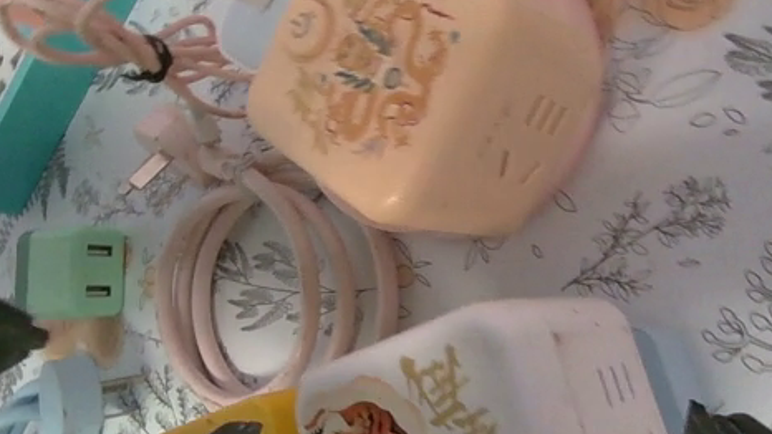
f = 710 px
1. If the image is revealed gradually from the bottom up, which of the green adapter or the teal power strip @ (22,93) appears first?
the green adapter
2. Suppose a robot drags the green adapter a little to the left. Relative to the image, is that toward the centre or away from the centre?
away from the centre
